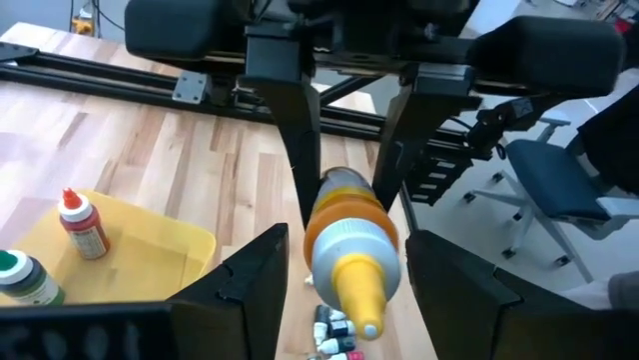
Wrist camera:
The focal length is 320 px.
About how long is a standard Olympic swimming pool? An Olympic swimming pool is 50 metres long.
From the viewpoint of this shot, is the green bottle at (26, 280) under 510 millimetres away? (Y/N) Y.
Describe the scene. A black robotic gripper holds an orange bottle with a white and yellow cap above a wooden table. A yellow tray with a couple of bottles sits on the left, and several small bottles lie on the table below. An office chair stands on the pale floor to the right.
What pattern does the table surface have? Wood grain in light and darker strips
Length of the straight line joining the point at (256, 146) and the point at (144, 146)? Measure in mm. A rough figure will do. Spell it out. One hundred eighty-seven millimetres.
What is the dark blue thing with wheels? An office chair
